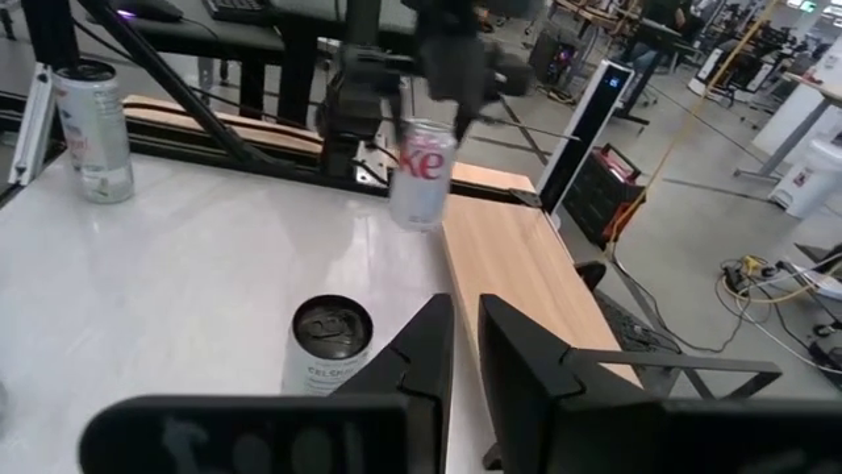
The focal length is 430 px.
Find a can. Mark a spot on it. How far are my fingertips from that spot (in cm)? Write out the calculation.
Where the fingertips would meet: at (470, 311), depth ≈ 10.9 cm
Can: at (92, 113), depth ≈ 45.4 cm
Ahead = object depth − fingertip depth = 45.4 − 10.9 = 34.5 cm
Right of the fingertips ≈ -37.0 cm
Down from the fingertips ≈ -15.1 cm
Total distance = √(ahead² + right² + down²) = √(34.5² + (-37.0)² + (-15.1)²) = 52.8 cm
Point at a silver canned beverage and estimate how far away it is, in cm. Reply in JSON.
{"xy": [332, 331], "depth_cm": 28.4}
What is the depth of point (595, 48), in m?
4.981
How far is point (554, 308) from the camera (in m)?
0.548
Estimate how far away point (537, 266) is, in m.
0.609
